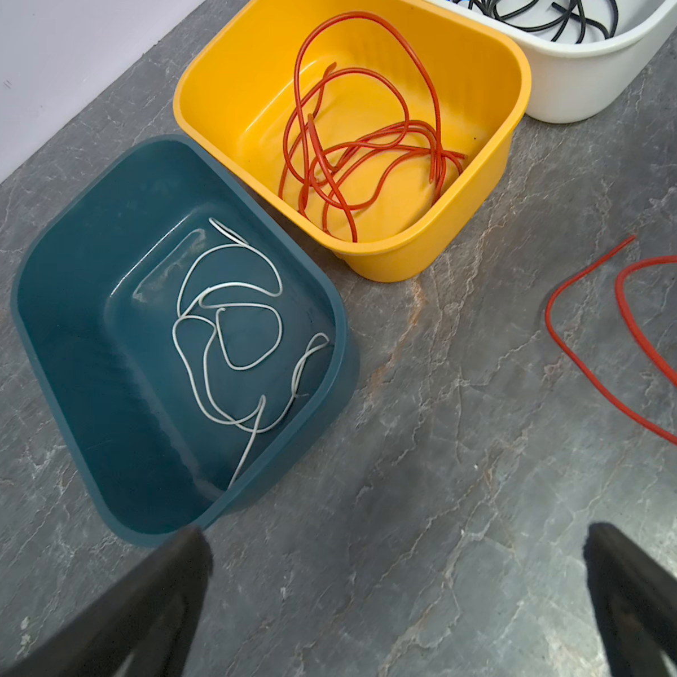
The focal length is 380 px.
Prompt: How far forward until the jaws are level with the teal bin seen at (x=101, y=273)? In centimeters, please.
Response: 23.7 centimeters

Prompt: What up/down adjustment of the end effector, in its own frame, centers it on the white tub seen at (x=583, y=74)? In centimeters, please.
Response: 11.6 centimeters up

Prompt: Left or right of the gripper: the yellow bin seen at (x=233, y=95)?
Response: left

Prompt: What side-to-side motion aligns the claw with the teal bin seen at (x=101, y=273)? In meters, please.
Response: 0.229 meters left

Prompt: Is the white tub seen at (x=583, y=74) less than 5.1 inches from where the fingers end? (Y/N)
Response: N

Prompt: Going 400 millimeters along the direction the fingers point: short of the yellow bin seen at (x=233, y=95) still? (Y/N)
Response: N

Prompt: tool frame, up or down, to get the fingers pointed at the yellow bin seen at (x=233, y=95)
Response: up

